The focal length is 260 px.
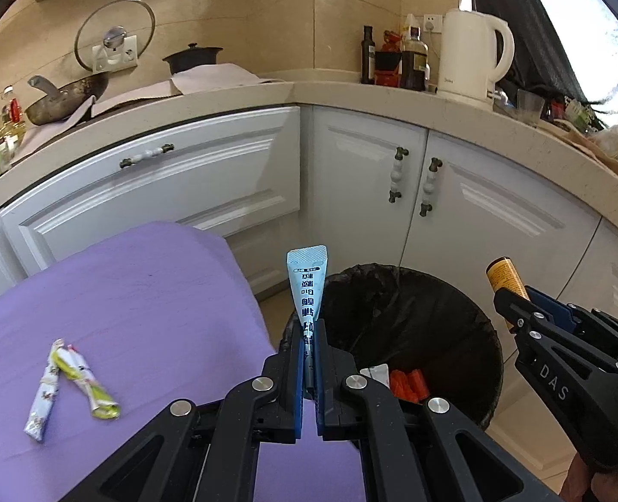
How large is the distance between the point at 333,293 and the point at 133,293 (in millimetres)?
258

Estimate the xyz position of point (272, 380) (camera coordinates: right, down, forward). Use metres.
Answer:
(-0.012, 0.041, 0.077)

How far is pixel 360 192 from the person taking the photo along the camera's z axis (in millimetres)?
613

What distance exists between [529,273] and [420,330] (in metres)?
0.229

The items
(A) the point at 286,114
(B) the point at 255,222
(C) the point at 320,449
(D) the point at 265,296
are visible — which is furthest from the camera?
(D) the point at 265,296

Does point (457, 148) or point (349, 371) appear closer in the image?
point (349, 371)

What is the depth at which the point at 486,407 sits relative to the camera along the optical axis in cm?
20.0

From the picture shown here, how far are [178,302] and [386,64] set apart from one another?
96.1 cm

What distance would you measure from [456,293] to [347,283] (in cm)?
16.1

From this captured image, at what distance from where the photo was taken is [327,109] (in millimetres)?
579

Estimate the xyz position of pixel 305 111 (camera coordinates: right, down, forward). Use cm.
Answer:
(-0.8, -37.2, 63.4)

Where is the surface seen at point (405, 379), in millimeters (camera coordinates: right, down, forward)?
(146, 192, 344)

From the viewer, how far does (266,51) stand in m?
0.820

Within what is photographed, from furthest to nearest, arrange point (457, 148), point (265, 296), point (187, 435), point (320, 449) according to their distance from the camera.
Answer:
point (265, 296), point (457, 148), point (320, 449), point (187, 435)

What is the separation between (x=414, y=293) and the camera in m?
0.367

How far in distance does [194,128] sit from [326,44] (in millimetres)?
522

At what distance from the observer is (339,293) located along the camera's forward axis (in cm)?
36.9

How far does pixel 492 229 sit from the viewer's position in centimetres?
37.7

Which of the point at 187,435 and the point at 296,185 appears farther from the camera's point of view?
the point at 296,185

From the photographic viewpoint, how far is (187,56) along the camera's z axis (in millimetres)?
586

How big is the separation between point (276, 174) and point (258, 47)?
2.205 ft

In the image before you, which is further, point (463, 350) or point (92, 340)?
point (463, 350)

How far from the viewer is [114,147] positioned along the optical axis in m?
0.410
